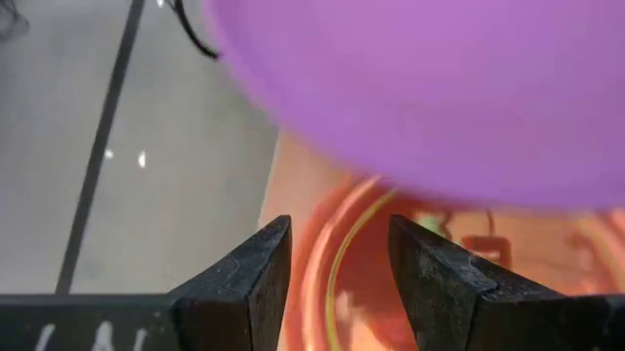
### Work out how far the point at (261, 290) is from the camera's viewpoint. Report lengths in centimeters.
~6.5 centimeters

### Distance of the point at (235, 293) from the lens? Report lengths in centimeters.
~5.7 centimeters

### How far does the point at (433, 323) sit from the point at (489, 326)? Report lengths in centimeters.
~2.3 centimeters

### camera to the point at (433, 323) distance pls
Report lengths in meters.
~0.077 meters

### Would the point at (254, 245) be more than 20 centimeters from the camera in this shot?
no

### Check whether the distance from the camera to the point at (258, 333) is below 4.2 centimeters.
no

